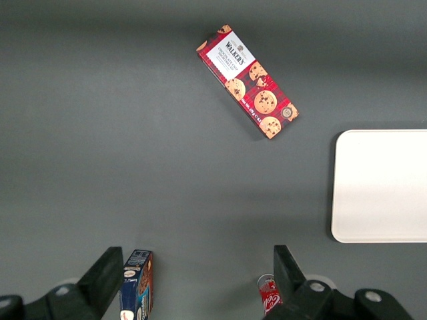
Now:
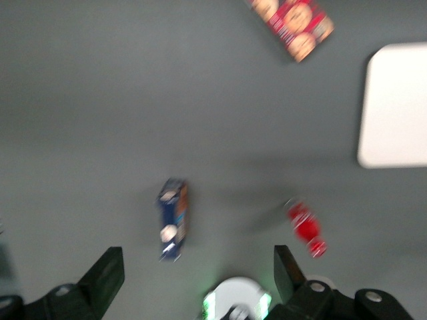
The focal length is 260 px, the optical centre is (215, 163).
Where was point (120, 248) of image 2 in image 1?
on the gripper
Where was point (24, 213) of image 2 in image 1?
out of view
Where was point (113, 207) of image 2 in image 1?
hidden
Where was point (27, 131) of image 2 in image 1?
out of view
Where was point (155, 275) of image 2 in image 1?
out of view
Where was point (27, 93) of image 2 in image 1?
out of view
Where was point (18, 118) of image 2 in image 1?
out of view
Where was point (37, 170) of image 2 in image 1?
out of view
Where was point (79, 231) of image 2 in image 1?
out of view
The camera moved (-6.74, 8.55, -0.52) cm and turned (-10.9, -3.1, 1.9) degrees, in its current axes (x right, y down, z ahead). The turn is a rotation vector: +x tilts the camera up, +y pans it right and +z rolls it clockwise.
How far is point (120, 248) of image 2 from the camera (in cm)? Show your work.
Match in image 1: it moves with the camera, so can't triangulate
Depth by eye ≈ 14.8 cm
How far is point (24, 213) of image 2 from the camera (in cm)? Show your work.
Match in image 1: out of view, so can't triangulate
Depth by eye ≈ 65.9 cm
